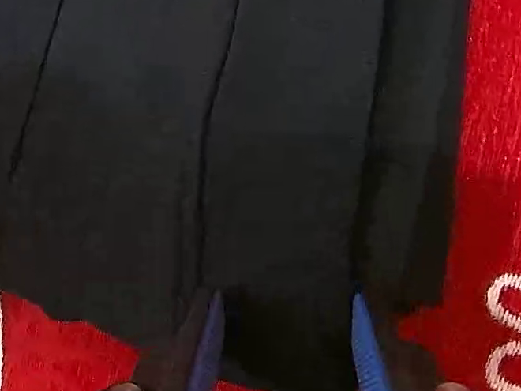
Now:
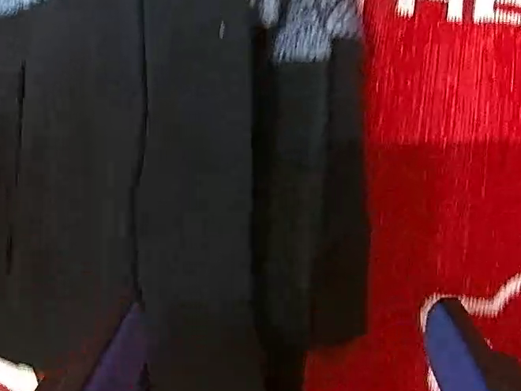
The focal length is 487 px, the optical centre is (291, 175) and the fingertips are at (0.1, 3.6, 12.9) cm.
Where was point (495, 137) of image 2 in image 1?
out of view
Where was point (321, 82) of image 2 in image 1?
[445, 9]
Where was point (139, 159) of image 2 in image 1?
[222, 59]
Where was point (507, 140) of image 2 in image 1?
out of view
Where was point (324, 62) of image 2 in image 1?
out of view
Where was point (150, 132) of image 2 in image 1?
[238, 31]
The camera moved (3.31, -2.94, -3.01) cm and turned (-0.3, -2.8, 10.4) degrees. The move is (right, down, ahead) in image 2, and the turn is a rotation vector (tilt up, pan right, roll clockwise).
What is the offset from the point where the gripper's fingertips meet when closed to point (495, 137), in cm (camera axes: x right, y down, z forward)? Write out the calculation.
Same point in image 1: out of view, so can't triangulate
Depth by eye ~ 19.1 cm
Right of the camera ~ 8.5 cm
Down from the camera ~ -1.6 cm
Offset = (right, down, depth) - fingertips = (8.5, -1.6, 19.1) - (0.1, 3.6, 12.9) = (8.4, -5.2, 6.2) cm
Between the fingers? no
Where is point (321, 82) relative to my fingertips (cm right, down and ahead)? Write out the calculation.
Same point in image 1: (445, 9)
Lens distortion: large, but it mostly cancels out here
With the camera's turn undone = (445, 9) rotated by (0.3, 2.8, -10.4) degrees = (438, -24)
Parallax in x = 438 - 321 = 117 px
Pixels from centre = 438 - 291 = 147 px
Depth = (focal length * move right - pixels from centre * move ahead) / parallax = (487 * 3.31 - 147 * (-3.01)) / 117 = (1611.97 - (-442.47)) / 117 = 2054.44 / 117 = 17.6 cm
Right of the camera = (x - centre x) * depth / focal length = (321 - 291) * 17.6 / 487 = 1.1 cm
Down from the camera = (y - centre y) * depth / focal length = (82 - 175) * 17.6 / 487 = -3.4 cm
Offset = (right, down, depth) - fingertips = (1.1, -3.4, 17.6) - (0.1, 3.6, 12.9) = (1.0, -7.0, 4.7) cm
Between the fingers? no
